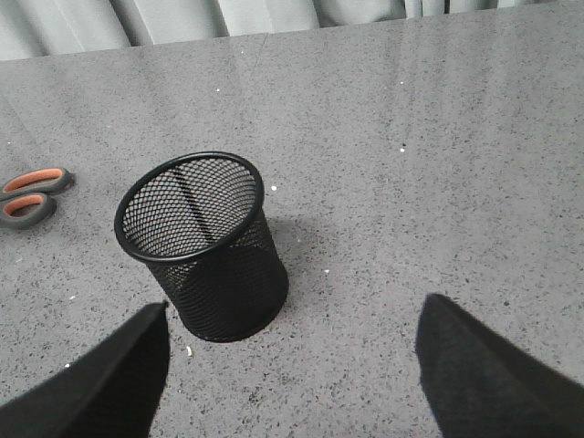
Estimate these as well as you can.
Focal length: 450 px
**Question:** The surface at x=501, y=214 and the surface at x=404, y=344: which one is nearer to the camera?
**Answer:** the surface at x=404, y=344

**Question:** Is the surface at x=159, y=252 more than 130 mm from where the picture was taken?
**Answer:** yes

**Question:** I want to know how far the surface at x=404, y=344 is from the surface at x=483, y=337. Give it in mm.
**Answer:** about 201 mm

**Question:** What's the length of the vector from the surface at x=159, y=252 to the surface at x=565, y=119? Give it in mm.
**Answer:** about 355 mm

